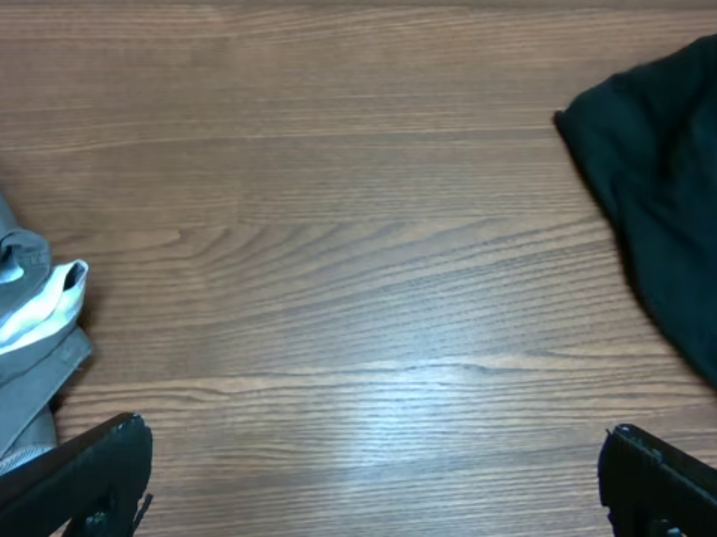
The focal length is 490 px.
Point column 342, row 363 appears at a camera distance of 14.6 inches.
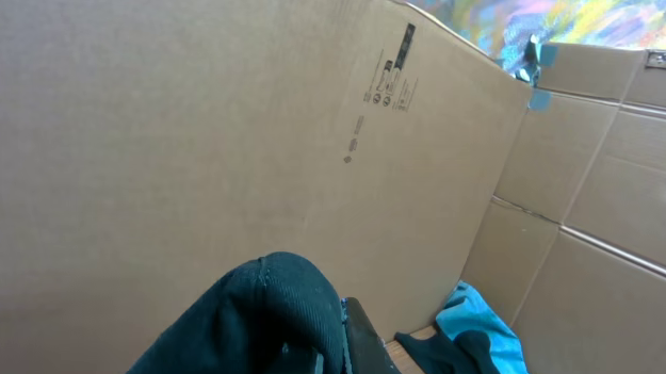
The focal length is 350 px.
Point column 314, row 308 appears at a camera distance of 3.2 inches.
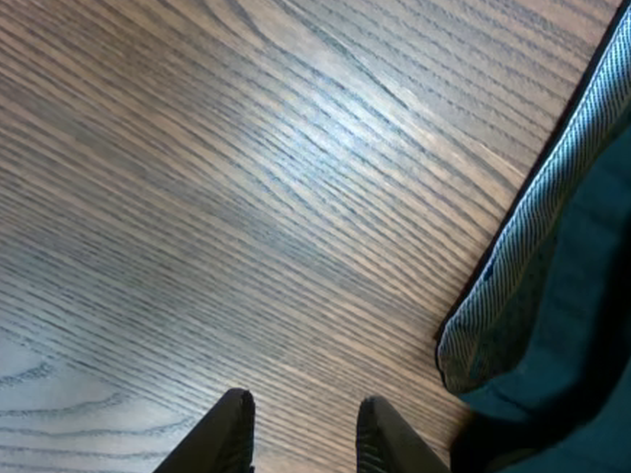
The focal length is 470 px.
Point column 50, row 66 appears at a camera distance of 6.2 inches.
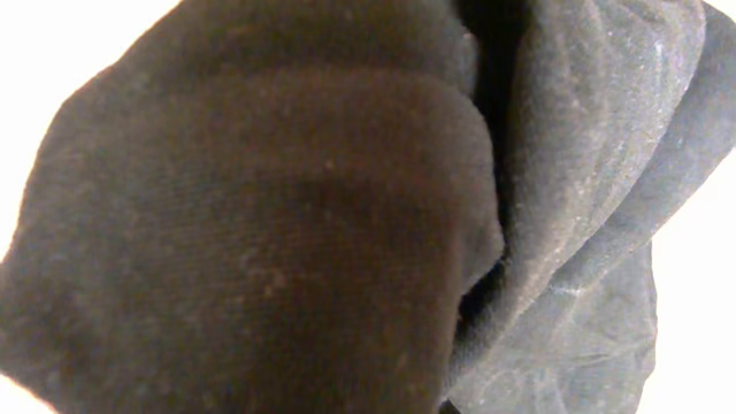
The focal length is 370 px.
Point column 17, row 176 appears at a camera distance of 12.5 inches.
